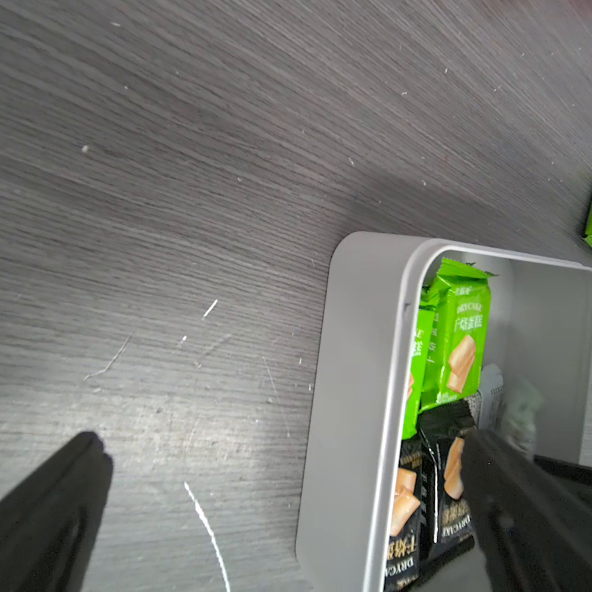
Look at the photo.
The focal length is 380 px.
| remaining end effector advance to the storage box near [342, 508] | 1.8 in |
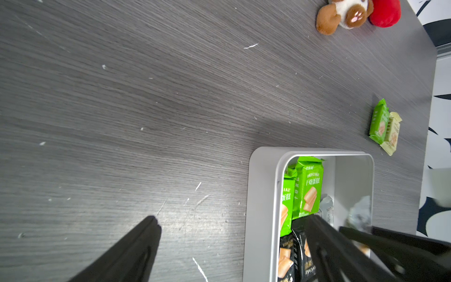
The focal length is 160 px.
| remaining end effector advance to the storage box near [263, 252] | 1.5 in |
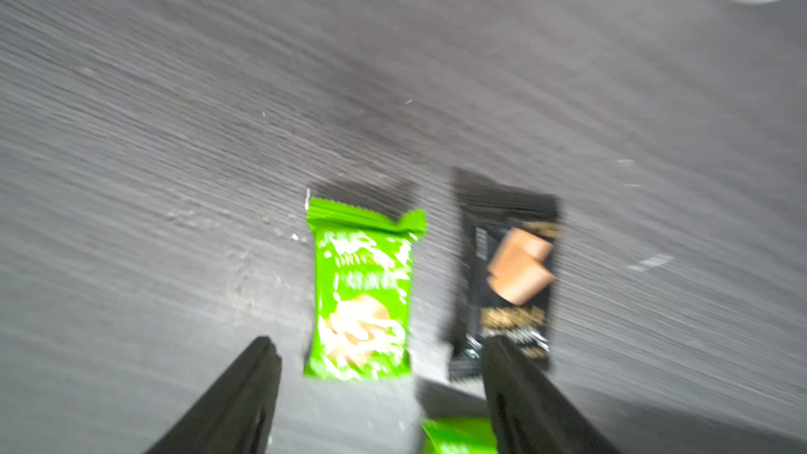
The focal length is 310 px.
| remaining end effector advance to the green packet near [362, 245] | 1.9 in |
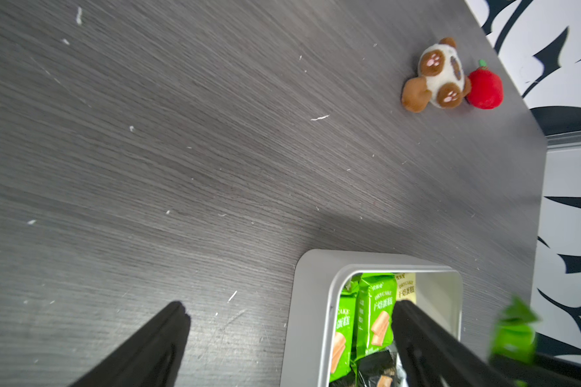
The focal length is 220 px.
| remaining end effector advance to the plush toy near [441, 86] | 9.6 in |
